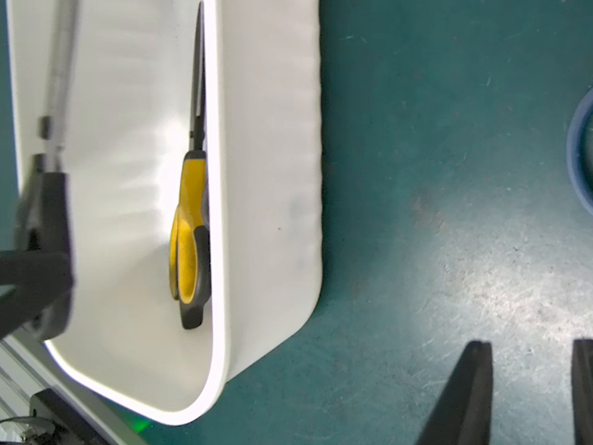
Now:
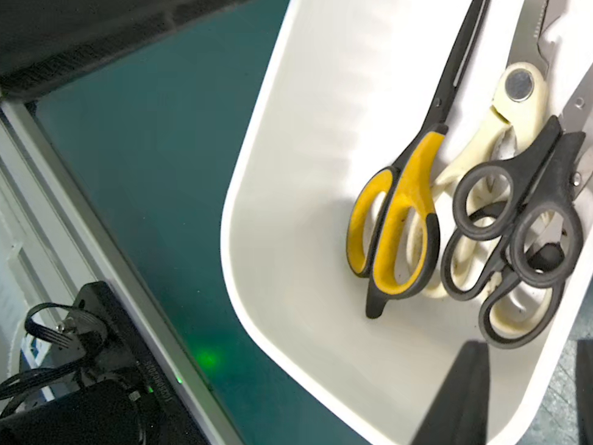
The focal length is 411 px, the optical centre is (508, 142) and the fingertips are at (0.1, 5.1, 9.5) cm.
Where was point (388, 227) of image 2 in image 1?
[182, 251]
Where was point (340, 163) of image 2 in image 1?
[150, 213]
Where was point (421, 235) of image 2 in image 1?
[195, 246]
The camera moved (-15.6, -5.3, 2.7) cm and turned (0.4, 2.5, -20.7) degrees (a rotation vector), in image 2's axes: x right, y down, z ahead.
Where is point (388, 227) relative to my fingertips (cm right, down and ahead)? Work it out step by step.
In image 1: (182, 251)
Lens distortion: small
Corrected for the turn = (182, 251) rotated by (-0.4, -2.5, 20.7) degrees = (133, 128)
Shift in x = 133 − 388 = -255 px
Pixels from centre = 133 − 508 = -375 px
Depth = (focal length × move right − pixels from centre × move ahead) ÷ shift = (411 × (-15.6) − (-375) × 2.7) ÷ (-255) = (-6411.6 − (-1012.5)) ÷ (-255) = -5399.1 ÷ (-255) = 21.2 cm
Right of the camera ≈ -6.2 cm
Down from the camera ≈ 4.1 cm
Offset = (right, down, depth) − fingertips = (-6.2, 4.1, 21.2) − (0.1, 5.1, 9.5) = (-6.3, -1.0, 11.7) cm
Between the fingers? no
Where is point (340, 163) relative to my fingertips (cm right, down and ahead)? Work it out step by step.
In image 1: (150, 213)
Lens distortion: small
Corrected for the turn = (150, 213) rotated by (-0.4, -2.5, 20.7) degrees = (115, 79)
Shift in x = 115 − 340 = -225 px
Pixels from centre = 115 − 508 = -393 px
Depth = (focal length × move right − pixels from centre × move ahead) ÷ shift = (411 × (-15.6) − (-393) × 2.7) ÷ (-225) = (-6411.6 − (-1061.1)) ÷ (-225) = -5350.5 ÷ (-225) = 23.8 cm
Right of the camera = (x − centre x) × depth ÷ focal length = (340 − 508) × 23.8 ÷ 411 = -9.7 cm
Down from the camera = (y − centre y) × depth ÷ focal length = (163 − 142) × 23.8 ÷ 411 = 1.2 cm
Offset = (right, down, depth) − fingertips = (-9.7, 1.2, 23.8) − (0.1, 5.1, 9.5) = (-9.8, -3.9, 14.3) cm
Between the fingers? no
